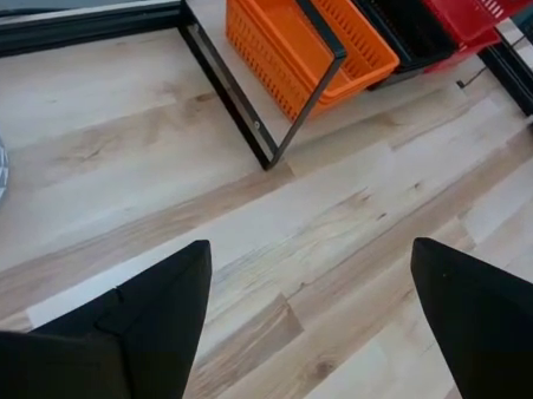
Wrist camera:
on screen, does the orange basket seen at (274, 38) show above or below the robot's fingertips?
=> Above
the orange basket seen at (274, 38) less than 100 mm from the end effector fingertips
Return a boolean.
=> False
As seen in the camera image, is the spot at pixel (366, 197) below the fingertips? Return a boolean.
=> False
